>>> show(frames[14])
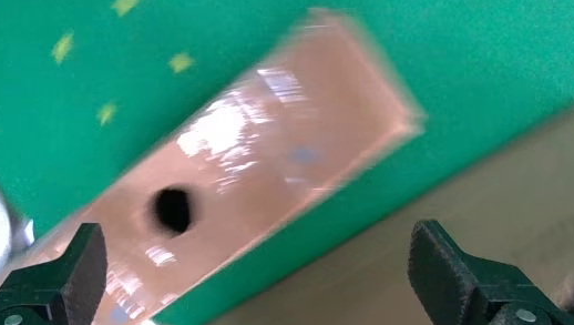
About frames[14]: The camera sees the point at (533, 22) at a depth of 0.345 meters.
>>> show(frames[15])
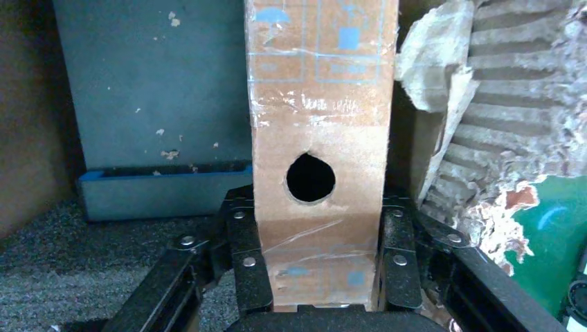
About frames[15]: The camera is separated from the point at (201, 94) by 0.236 meters.
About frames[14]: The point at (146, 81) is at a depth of 0.344 meters.
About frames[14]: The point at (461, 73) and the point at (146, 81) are 0.218 meters apart.
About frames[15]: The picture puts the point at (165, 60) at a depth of 0.224 meters.
